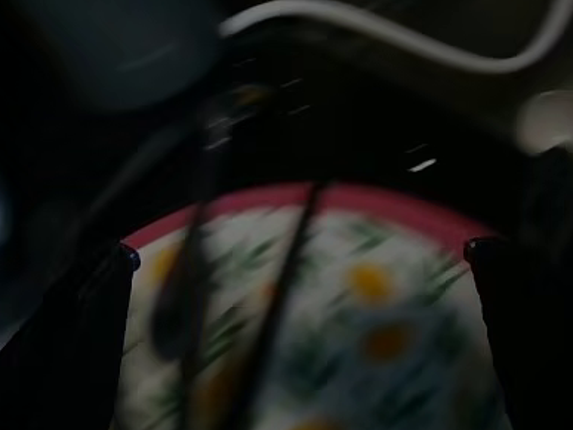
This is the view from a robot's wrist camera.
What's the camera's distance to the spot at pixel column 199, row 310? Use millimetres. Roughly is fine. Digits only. 211
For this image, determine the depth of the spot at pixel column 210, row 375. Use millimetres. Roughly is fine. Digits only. 197
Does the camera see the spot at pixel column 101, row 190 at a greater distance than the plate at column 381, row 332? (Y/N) Y
